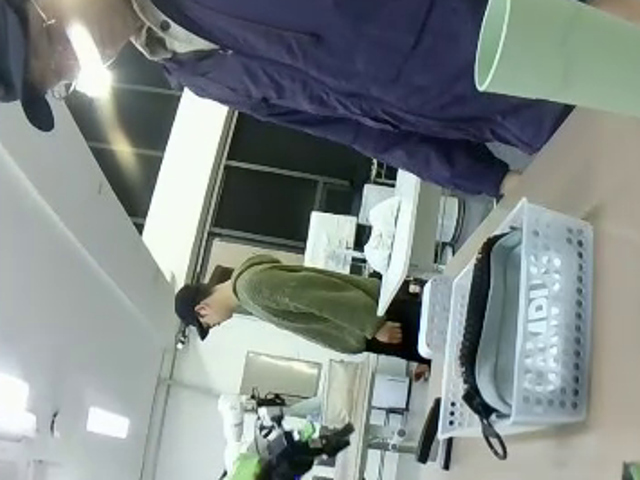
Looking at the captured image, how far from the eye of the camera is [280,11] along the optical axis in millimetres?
700

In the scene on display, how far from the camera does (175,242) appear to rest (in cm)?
527.6

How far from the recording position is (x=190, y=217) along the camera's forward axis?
523.3 centimetres

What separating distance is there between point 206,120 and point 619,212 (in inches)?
188.71

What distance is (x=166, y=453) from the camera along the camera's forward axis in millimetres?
5413

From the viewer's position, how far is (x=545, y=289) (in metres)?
0.549

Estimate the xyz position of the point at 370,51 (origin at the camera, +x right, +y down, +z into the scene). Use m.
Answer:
(0.054, -0.213, 0.722)

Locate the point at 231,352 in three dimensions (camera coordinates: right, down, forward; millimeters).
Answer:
(-733, 910, 5290)

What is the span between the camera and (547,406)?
518mm

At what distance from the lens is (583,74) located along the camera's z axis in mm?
407

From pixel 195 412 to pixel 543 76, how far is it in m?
5.378

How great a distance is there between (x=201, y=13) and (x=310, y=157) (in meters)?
4.506

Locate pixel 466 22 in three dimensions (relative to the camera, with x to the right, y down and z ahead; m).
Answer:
(0.157, -0.243, 0.691)

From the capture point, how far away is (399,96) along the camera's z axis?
76.4 cm

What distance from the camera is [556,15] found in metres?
0.393

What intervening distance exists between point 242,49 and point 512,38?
434 mm
